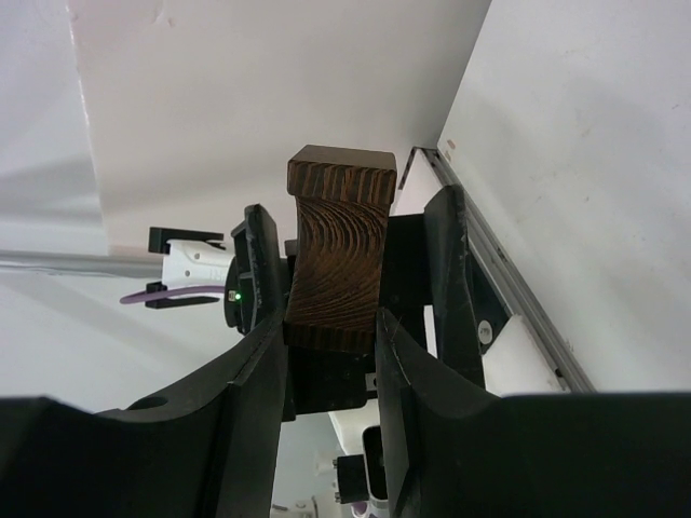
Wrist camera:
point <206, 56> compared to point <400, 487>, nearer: point <400, 487>
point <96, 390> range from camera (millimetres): 1171
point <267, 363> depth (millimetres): 107
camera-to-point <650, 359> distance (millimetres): 325
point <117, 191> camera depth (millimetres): 718
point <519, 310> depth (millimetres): 476
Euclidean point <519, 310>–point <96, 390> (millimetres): 1167
